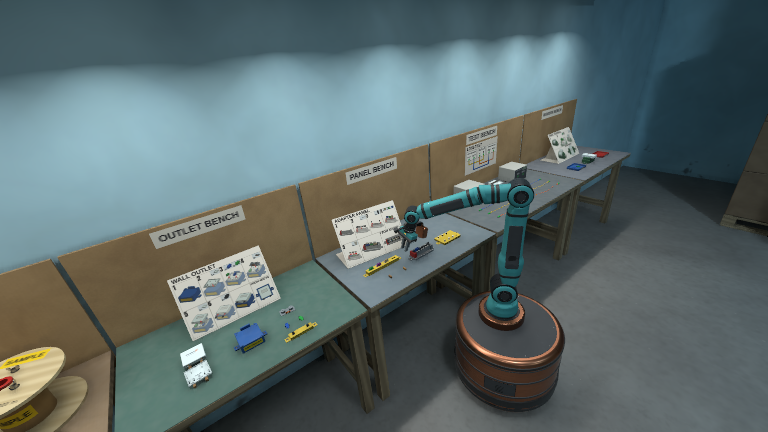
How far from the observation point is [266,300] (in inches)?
64.19

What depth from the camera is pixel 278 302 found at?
164.5 cm

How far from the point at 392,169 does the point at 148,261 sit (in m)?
1.427

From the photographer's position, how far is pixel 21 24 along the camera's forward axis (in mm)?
1030

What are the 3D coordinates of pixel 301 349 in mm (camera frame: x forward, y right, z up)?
(1359, -353, -571)

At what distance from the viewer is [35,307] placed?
1248 mm

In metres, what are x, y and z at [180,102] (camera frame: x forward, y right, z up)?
(1.346, -0.863, 0.481)

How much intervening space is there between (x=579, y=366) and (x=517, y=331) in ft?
2.127

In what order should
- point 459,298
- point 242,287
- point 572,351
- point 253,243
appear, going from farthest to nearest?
point 459,298 > point 572,351 > point 253,243 > point 242,287

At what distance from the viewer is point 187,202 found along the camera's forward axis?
4.846ft

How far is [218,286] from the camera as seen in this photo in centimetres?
153.9

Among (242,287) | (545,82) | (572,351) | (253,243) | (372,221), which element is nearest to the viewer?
(242,287)

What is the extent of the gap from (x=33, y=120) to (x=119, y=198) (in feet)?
1.174

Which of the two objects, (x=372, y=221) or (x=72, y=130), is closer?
(x=72, y=130)

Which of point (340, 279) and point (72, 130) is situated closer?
point (72, 130)

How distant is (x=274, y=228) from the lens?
1758 mm

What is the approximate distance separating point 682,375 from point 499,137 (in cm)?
202.6

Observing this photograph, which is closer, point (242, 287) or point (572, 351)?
point (242, 287)

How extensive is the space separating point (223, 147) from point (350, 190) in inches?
29.68

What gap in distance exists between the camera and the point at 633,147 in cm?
489.4

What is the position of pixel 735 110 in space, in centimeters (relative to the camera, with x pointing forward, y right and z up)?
(393.8, 435.8, 130.8)

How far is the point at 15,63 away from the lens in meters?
1.047

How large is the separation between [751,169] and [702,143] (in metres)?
1.577
